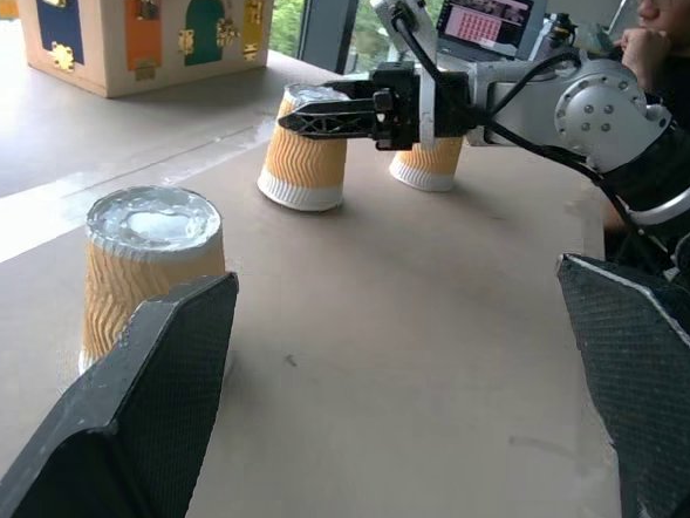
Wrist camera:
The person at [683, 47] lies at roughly 81.7 cm from the camera.
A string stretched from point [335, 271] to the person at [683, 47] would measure 88.5 cm.
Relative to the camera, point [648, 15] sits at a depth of 82.8 cm.
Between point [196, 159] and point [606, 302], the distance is 39.7 cm.
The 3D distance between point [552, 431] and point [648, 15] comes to 91.1 cm.
